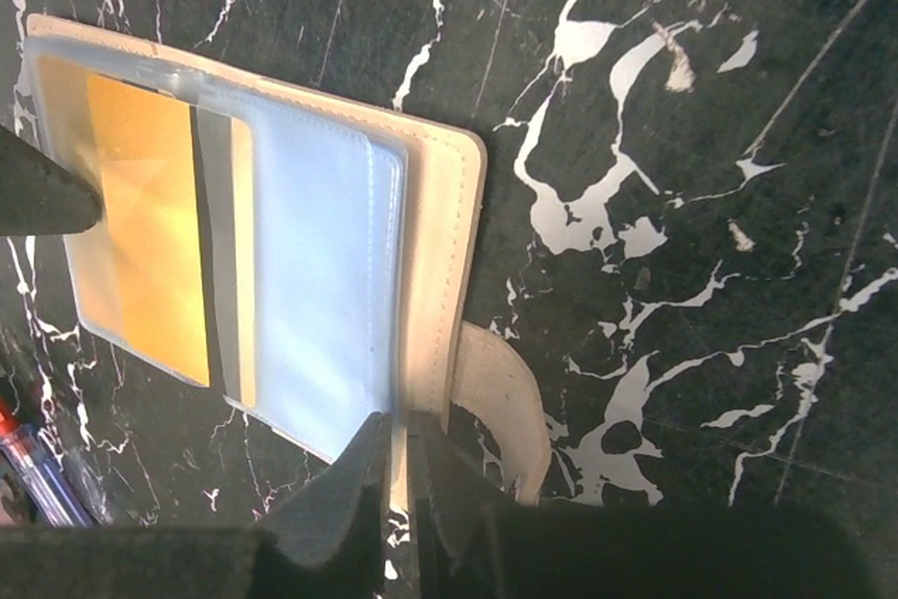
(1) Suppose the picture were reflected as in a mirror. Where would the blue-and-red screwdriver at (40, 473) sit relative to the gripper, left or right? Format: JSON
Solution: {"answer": "right"}
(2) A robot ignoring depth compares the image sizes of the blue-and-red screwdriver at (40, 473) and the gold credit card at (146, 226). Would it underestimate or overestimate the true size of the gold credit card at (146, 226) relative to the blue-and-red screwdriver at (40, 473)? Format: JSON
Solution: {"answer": "overestimate"}
